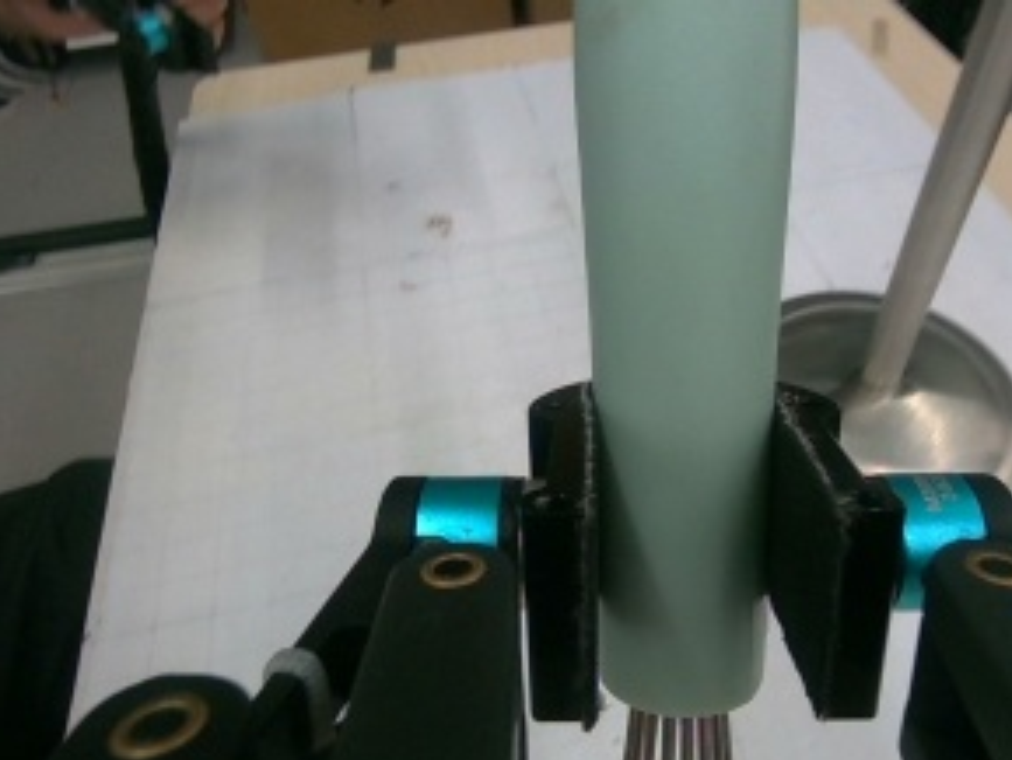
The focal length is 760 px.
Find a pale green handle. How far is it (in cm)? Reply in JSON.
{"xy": [684, 61], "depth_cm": 7.8}
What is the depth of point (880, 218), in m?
0.455
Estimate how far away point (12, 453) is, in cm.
117.2
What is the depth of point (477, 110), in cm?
54.0
